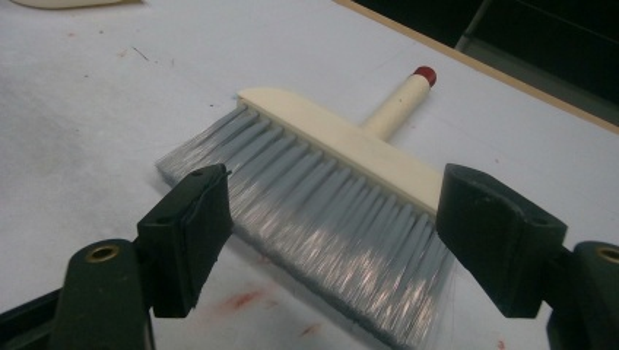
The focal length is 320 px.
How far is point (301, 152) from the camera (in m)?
0.182
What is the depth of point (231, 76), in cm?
24.9
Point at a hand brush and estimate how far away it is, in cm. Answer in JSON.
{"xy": [333, 197], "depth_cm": 16.8}
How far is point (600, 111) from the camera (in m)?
1.292
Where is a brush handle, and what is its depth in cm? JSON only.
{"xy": [387, 118], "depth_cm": 22.1}
